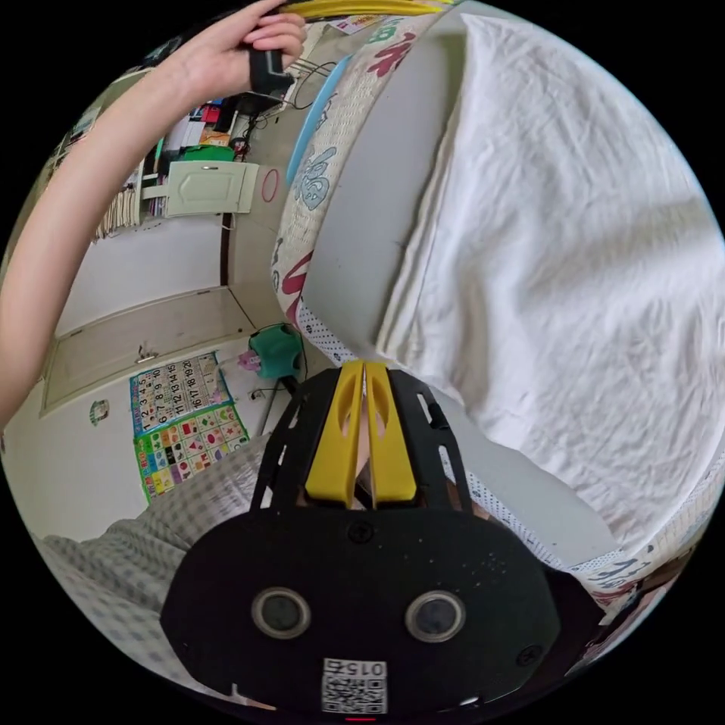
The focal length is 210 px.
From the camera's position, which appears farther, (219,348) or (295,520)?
(219,348)

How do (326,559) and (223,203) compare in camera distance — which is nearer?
(326,559)

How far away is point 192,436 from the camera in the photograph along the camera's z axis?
1.290 metres

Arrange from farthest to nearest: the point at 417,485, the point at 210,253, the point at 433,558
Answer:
the point at 210,253
the point at 417,485
the point at 433,558

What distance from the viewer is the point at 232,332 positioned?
217.5 centimetres

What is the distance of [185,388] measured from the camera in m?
1.523

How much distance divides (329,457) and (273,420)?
1.808 metres

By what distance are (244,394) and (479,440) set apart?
1931mm

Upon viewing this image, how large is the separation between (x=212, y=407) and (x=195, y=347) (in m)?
0.792

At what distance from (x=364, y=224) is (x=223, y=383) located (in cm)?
197.6

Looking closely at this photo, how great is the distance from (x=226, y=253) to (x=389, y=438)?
3414mm

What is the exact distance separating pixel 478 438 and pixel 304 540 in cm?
23.2

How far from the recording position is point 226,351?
195.4 centimetres

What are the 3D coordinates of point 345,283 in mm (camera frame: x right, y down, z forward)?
(-21, -100, 262)

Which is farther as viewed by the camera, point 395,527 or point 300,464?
point 300,464

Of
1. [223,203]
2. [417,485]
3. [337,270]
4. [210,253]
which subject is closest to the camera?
[417,485]

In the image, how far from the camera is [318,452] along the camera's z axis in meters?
0.071

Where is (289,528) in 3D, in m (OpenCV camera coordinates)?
(-0.019, 0.043, 0.044)

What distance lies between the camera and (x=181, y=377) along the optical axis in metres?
1.571

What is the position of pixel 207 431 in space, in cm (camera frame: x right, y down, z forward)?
(-121.6, 52.7, 137.5)

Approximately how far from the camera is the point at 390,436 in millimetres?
76

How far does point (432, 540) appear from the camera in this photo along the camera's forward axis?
41mm

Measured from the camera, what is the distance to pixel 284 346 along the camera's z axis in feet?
5.464
